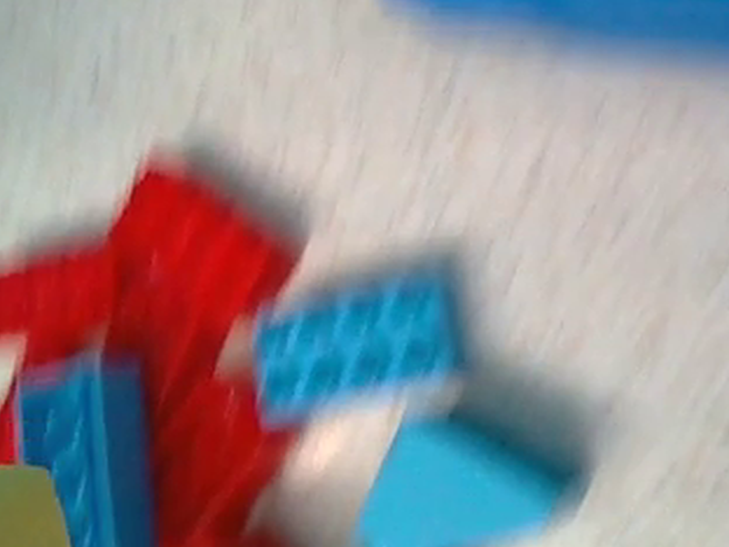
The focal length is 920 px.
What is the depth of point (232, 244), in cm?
29.7
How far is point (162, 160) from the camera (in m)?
0.31
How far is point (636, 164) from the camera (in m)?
0.27
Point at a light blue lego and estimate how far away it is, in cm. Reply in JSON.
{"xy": [456, 489], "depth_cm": 24.1}
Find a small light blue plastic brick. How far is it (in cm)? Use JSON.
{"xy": [363, 337], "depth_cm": 27.4}
